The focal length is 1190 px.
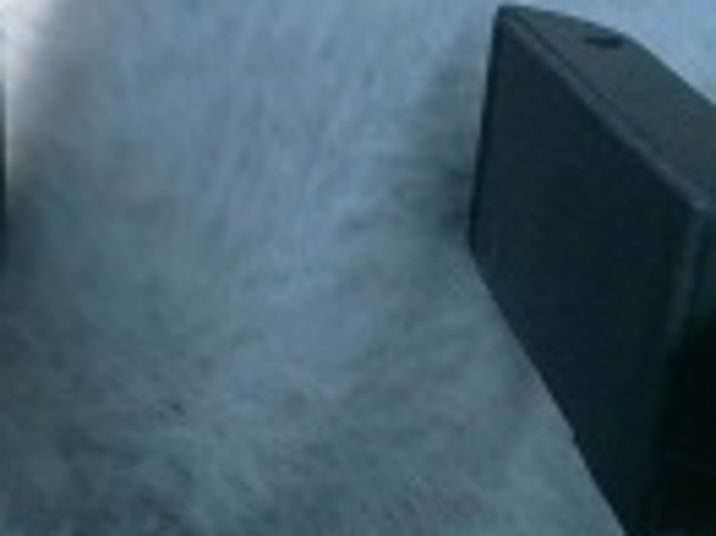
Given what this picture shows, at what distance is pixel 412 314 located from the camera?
12.5 centimetres

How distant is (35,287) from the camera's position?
123 mm

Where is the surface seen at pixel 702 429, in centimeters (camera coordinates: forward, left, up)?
(8.8, -2.3, -1.1)

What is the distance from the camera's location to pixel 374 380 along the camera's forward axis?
122 mm

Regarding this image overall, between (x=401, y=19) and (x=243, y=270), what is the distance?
35 mm

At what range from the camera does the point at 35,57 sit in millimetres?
133

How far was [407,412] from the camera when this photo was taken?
122mm

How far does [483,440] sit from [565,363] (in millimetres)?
23

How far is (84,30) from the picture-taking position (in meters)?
0.134

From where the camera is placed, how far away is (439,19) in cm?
13.6

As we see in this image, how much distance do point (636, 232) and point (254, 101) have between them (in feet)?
0.178

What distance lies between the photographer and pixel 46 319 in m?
0.122

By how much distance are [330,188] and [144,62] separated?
26 millimetres

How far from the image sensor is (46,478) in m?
0.115

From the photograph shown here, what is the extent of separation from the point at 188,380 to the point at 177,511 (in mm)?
13

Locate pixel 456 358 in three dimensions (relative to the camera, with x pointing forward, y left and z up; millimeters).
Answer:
(125, -9, -9)

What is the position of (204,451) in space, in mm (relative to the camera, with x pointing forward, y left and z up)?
(117, 15, -18)

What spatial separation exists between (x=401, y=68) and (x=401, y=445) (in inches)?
1.63
